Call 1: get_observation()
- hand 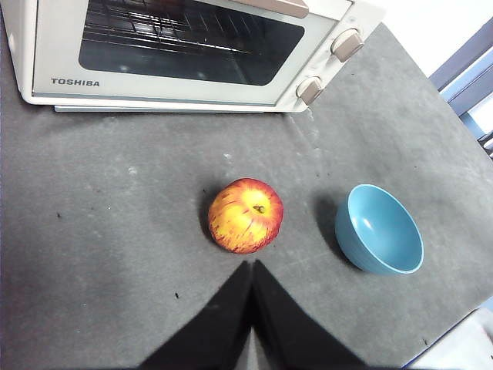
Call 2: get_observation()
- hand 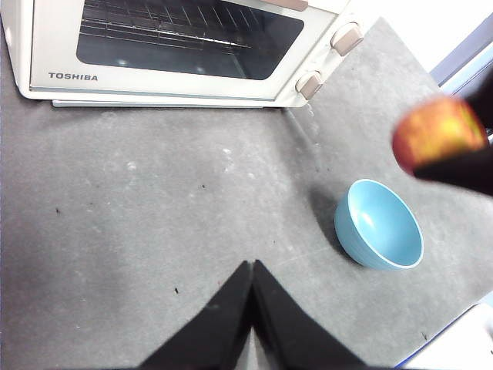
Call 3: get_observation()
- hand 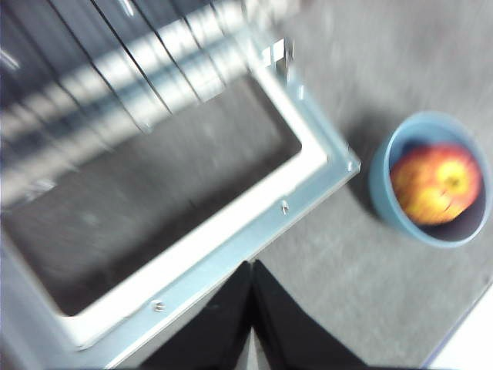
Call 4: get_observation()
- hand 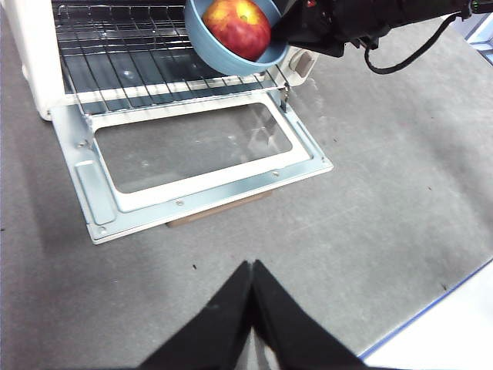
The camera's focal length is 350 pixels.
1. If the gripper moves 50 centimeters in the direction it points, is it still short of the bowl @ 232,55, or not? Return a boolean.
false
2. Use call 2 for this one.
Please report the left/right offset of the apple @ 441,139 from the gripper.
right 10.9 centimeters
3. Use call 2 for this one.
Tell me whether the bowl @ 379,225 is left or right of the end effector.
right
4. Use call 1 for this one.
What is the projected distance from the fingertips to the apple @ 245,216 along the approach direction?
19.4 centimeters
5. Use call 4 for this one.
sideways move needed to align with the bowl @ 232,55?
left 2.2 centimeters
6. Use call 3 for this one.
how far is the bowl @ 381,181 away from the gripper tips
22.8 centimeters
